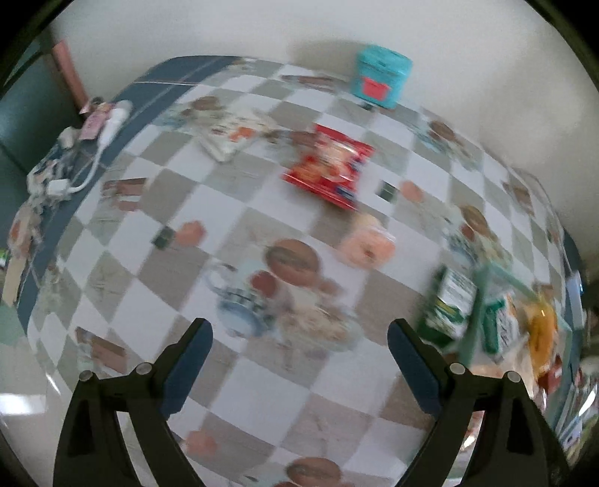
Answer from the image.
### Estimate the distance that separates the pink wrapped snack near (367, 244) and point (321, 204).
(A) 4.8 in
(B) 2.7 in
(B) 2.7 in

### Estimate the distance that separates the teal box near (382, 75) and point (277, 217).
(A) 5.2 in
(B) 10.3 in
(B) 10.3 in

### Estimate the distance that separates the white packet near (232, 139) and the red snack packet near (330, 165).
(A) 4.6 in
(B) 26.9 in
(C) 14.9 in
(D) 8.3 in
(A) 4.6 in

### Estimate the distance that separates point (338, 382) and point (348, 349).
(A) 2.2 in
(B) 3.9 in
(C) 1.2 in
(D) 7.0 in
(C) 1.2 in

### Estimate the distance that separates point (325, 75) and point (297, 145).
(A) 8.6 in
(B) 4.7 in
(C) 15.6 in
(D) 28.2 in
(A) 8.6 in

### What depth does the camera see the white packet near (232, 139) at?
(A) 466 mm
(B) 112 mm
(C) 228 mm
(C) 228 mm

